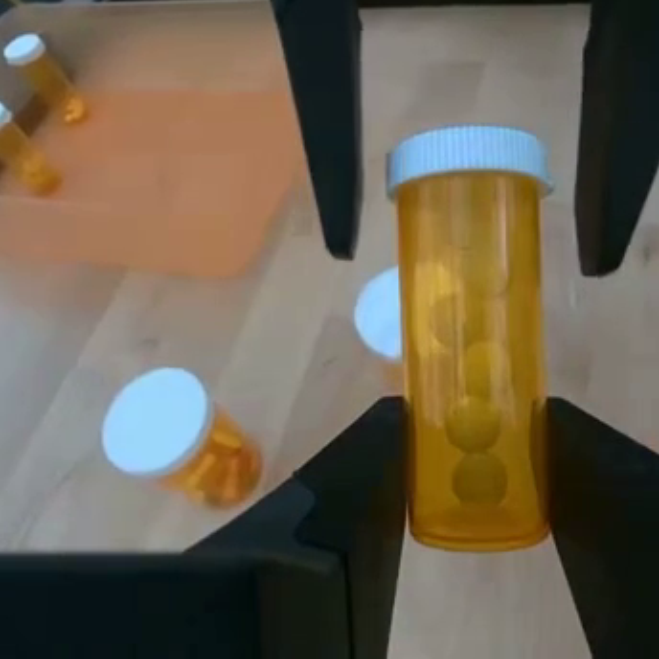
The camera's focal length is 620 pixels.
Question: For the bottle near (466, 171) and the orange tray, which is farther from the camera?
Answer: The orange tray.

Question: Can you tell whether the bottle near (466, 171) is broader than 2 inches? Return a boolean.
Answer: False

